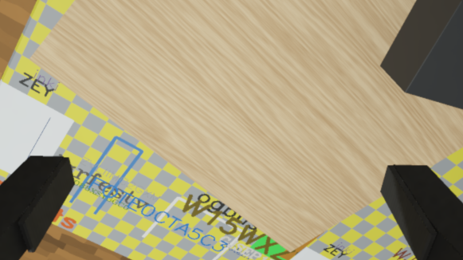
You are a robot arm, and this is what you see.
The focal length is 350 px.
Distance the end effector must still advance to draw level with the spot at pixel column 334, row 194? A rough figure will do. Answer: 15 centimetres.
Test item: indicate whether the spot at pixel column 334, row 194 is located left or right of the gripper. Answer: Right.
